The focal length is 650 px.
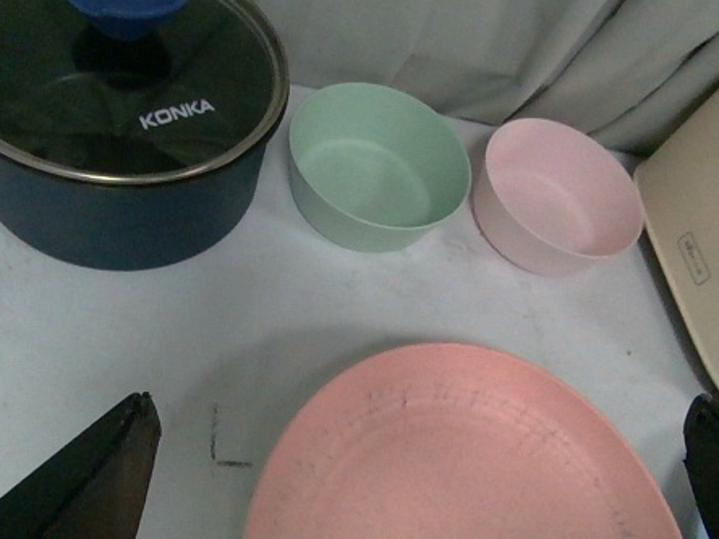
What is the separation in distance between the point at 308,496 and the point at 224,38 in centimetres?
23.8

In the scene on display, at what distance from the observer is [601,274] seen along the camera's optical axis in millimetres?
469

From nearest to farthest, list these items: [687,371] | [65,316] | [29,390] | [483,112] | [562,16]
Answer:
[29,390], [65,316], [562,16], [687,371], [483,112]

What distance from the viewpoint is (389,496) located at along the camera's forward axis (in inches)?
12.69

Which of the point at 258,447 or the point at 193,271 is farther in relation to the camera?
the point at 193,271

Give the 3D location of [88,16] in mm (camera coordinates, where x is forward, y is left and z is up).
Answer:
(276, 118, 110)

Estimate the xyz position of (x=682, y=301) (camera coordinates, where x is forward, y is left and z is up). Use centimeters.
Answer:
(45.1, -22.5, -2.2)

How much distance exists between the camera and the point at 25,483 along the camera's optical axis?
0.077 m

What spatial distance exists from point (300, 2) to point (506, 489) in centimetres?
30.4

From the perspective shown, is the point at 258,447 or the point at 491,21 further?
the point at 491,21

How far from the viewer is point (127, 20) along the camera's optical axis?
0.916 feet

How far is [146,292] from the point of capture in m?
0.356

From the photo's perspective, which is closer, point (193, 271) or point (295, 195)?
point (193, 271)

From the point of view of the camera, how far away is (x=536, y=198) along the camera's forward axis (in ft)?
1.591

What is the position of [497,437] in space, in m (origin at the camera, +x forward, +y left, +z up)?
(0.356, -0.076, -0.092)

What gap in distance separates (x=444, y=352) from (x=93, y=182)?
19.3 cm

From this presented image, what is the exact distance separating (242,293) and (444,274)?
0.134 m

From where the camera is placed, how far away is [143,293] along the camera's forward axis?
354mm

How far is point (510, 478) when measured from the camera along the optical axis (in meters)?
0.346

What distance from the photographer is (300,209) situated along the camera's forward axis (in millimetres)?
411

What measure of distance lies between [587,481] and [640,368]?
0.111m

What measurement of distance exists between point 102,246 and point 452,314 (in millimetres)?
210

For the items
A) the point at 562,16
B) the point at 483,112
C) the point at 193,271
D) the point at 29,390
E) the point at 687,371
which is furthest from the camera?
the point at 483,112
